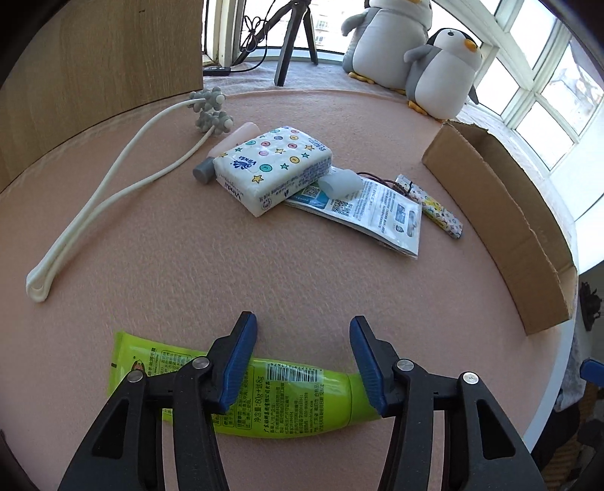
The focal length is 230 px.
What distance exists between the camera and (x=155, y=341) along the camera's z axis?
10.7 cm

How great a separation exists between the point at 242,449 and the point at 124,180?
0.726ft

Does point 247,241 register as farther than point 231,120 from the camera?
No

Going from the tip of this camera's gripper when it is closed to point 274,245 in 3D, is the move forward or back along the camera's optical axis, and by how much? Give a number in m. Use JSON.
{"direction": "forward", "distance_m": 0.020}

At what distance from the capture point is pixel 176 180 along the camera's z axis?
0.528ft

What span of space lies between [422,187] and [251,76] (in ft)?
1.014

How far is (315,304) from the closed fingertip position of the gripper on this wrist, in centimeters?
1.2

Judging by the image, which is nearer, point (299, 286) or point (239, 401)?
point (239, 401)

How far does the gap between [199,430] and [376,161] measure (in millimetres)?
248

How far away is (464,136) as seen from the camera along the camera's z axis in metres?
0.231

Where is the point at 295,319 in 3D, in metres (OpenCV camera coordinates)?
(-0.005, 0.035, 0.131)

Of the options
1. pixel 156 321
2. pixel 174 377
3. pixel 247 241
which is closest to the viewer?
pixel 174 377

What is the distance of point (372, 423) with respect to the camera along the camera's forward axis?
10.8cm

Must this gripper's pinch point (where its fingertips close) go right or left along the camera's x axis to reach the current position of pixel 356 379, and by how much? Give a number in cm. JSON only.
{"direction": "right", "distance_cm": 2.7}

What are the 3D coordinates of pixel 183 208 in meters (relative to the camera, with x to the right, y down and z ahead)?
(-0.087, -0.036, 0.150)

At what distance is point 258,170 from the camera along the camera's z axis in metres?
0.139

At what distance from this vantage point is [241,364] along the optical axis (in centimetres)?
8.6

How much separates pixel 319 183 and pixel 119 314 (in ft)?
0.546

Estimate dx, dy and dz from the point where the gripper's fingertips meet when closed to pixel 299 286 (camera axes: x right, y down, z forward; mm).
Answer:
(-2, -17, 10)

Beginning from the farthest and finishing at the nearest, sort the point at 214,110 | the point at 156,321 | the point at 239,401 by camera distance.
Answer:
the point at 214,110 > the point at 156,321 > the point at 239,401

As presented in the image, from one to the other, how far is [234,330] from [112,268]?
0.340 feet

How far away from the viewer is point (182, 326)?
0.115 meters

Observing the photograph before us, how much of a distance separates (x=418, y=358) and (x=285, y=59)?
39.5 centimetres

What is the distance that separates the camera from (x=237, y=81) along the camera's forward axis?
0.267 meters

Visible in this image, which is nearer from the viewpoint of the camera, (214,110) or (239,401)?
(239,401)

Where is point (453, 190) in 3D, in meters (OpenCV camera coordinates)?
(0.169, -0.076, 0.214)

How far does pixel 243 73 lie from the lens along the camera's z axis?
0.948ft
